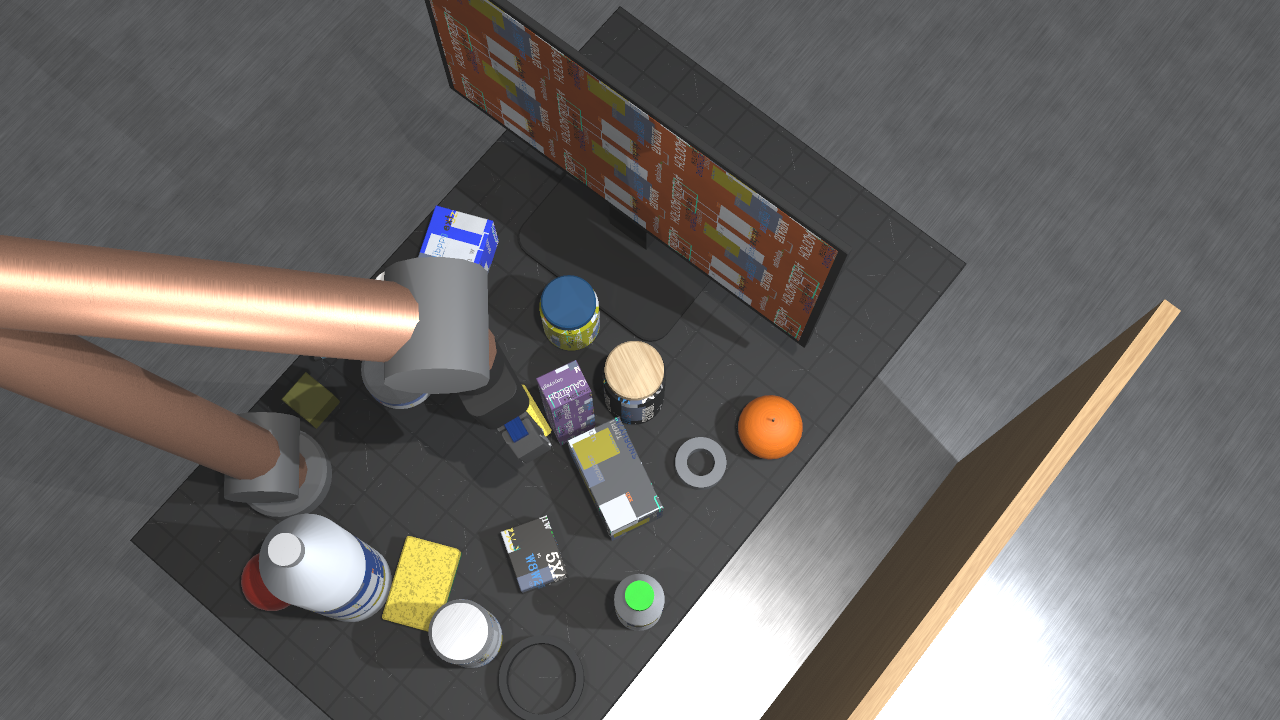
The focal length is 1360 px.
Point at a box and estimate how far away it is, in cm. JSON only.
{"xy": [567, 401], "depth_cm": 139.6}
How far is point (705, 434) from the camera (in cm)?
158.2
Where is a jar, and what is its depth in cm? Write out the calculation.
Position in the image: (634, 382)
Opposite edges: (603, 383), (665, 383)
Span in pixels = 665 - 603 = 62 px
True span ≈ 6.7 cm
Distance = focal length * true span / span in pixels = 1360 * 6.7 / 62 = 147.0 cm
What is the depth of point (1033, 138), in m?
2.47
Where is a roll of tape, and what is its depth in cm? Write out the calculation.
Position in the image: (700, 447)
Opposite edges: (700, 437), (700, 489)
Span in pixels = 489 - 437 = 52 px
True span ≈ 5.9 cm
Distance = focal length * true span / span in pixels = 1360 * 5.9 / 52 = 154.3 cm
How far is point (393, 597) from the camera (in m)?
1.50
